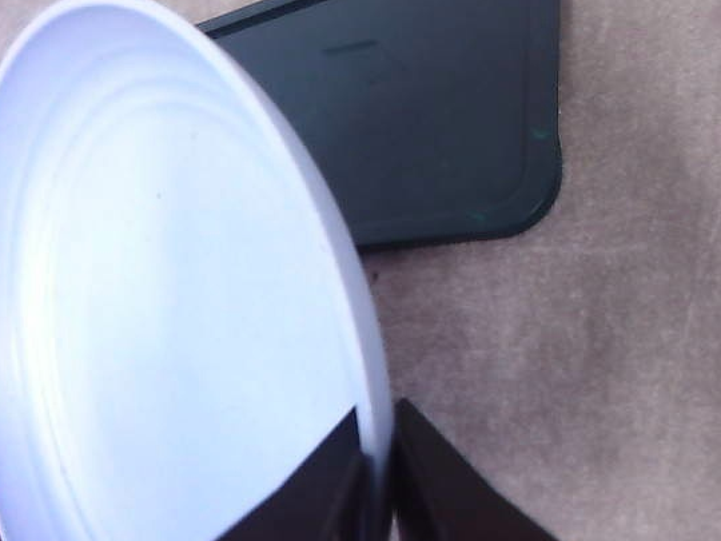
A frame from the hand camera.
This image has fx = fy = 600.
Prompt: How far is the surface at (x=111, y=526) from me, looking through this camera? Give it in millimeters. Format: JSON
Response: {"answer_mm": 205}

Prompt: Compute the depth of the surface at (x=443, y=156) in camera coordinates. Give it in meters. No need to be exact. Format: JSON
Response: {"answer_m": 0.26}

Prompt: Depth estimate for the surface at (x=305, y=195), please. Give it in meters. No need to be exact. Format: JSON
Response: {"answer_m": 0.10}

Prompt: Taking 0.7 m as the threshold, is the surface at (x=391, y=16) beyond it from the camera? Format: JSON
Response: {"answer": false}

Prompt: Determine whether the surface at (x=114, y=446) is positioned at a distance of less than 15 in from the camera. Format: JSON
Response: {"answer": true}

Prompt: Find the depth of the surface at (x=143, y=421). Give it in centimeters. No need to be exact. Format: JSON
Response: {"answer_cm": 20}

